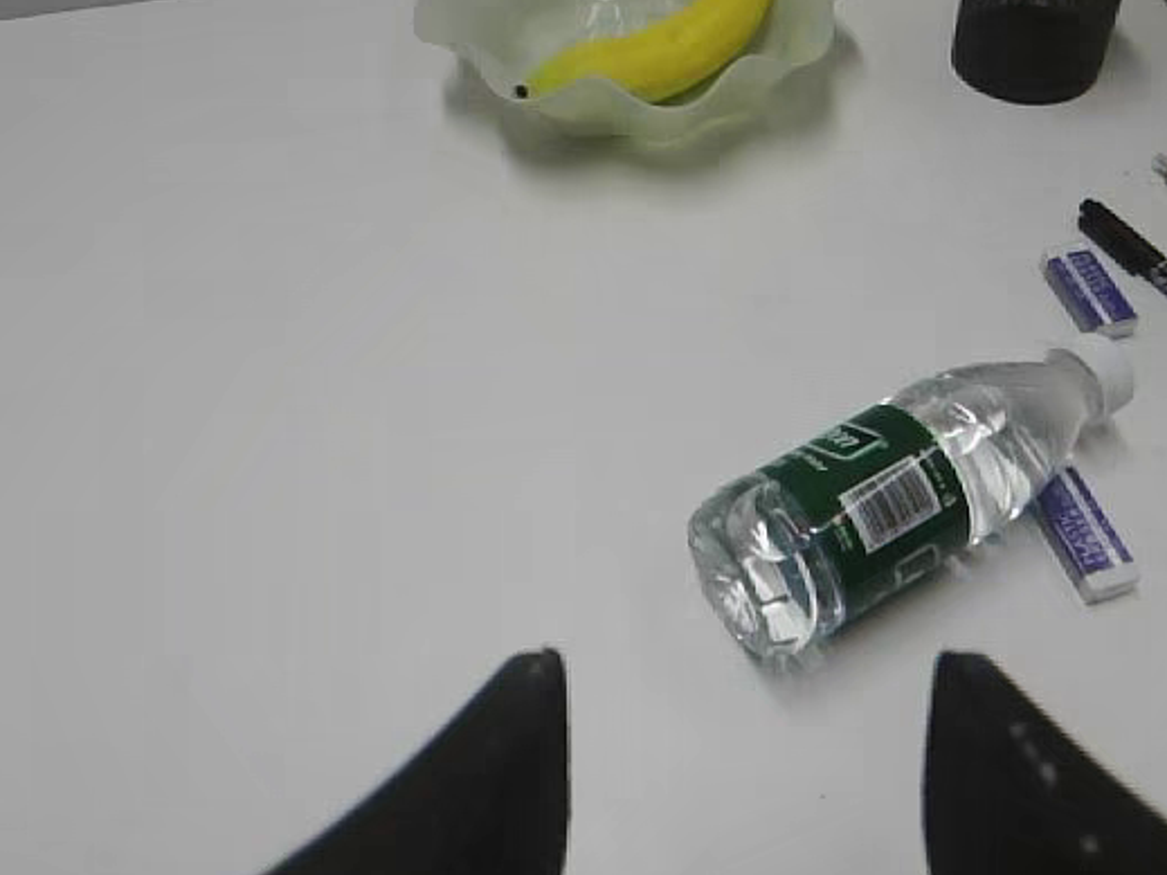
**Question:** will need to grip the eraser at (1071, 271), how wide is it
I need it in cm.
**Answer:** about 2.2 centimetres

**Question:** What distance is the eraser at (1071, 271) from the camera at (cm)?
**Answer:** about 47.6 centimetres

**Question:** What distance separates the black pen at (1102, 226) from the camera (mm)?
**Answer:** about 498 millimetres

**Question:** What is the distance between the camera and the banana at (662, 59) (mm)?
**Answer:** about 538 millimetres

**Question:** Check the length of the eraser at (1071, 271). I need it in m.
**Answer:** about 0.049 metres

